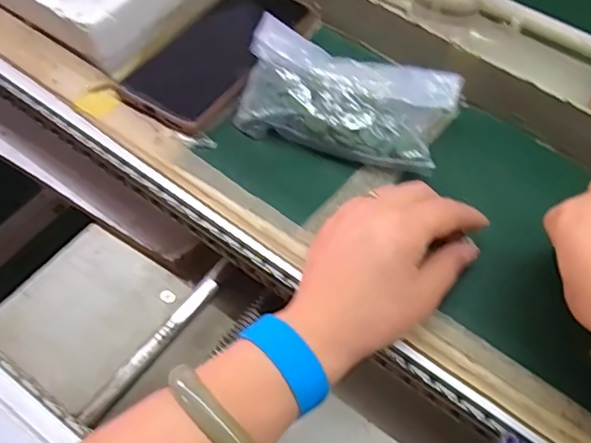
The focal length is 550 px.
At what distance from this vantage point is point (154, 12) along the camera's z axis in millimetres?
470

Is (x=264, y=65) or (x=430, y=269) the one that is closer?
(x=430, y=269)

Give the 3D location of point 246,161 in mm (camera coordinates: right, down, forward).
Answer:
(-35, -44, 421)

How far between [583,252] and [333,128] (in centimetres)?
19.3

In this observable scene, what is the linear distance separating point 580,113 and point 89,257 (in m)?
0.421

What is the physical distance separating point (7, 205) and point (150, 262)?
2.711 feet

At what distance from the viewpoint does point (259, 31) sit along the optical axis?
1.318 feet

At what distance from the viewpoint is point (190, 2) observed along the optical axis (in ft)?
1.592

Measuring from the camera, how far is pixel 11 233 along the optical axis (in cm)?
122.3

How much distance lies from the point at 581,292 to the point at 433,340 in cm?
10.1

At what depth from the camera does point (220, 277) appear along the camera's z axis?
0.447 metres

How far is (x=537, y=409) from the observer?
30.2 cm

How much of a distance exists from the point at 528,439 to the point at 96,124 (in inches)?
14.57

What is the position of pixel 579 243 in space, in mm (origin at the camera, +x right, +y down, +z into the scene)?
(135, 10, 250)

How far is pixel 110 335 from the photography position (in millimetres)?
469

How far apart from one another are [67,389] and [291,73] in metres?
0.303

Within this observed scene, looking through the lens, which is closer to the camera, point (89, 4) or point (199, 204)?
point (199, 204)

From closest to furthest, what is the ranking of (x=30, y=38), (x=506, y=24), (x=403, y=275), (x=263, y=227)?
(x=403, y=275)
(x=263, y=227)
(x=30, y=38)
(x=506, y=24)

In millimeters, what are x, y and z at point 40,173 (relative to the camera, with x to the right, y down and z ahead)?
(-237, -44, 544)

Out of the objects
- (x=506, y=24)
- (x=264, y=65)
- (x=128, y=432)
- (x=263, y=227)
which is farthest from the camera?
(x=506, y=24)

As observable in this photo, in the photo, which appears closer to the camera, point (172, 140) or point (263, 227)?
point (263, 227)

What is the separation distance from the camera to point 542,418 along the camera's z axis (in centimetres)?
30.0

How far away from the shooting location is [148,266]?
1.609ft
